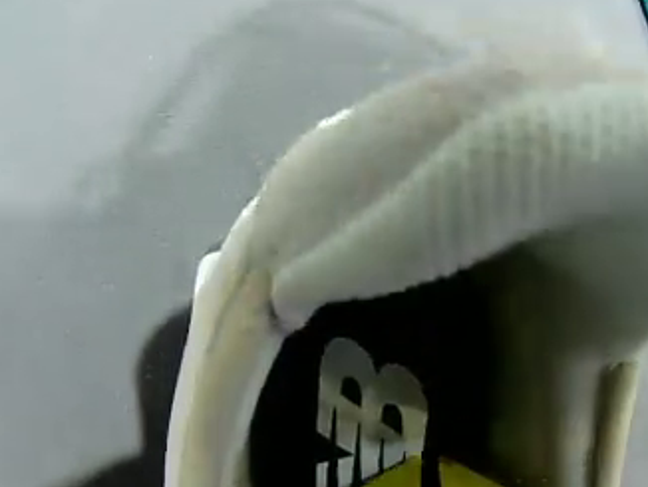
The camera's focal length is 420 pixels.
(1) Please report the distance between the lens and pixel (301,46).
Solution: 0.161 meters from the camera.
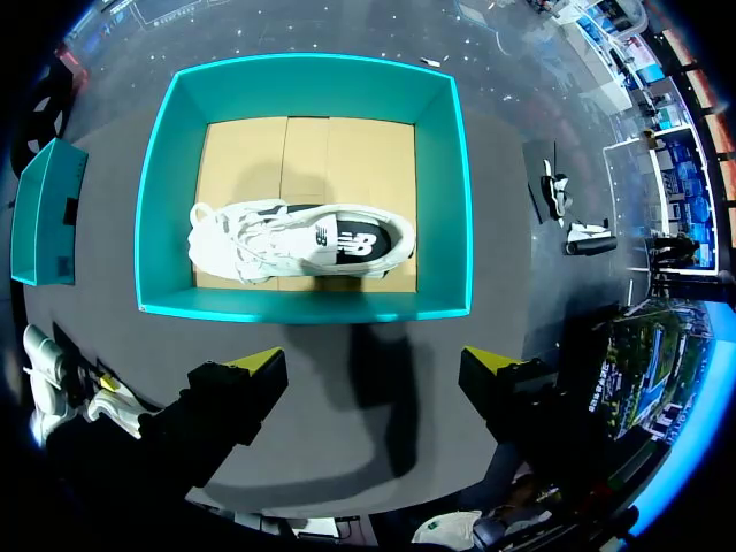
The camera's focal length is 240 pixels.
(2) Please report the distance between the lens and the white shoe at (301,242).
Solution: 0.247 meters from the camera.
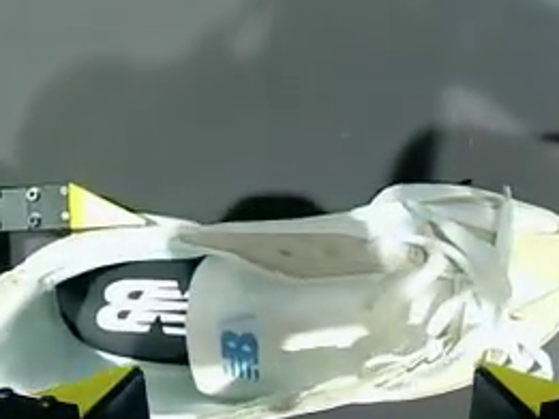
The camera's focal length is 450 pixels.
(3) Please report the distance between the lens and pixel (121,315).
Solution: 0.195 meters from the camera.
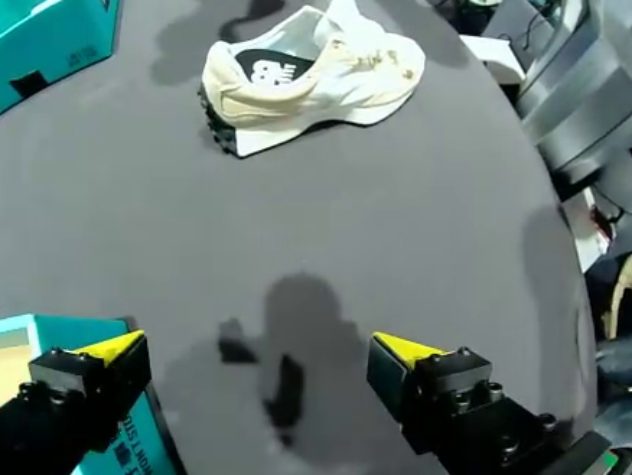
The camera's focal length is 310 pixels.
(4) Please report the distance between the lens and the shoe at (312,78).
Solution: 0.249 meters from the camera.
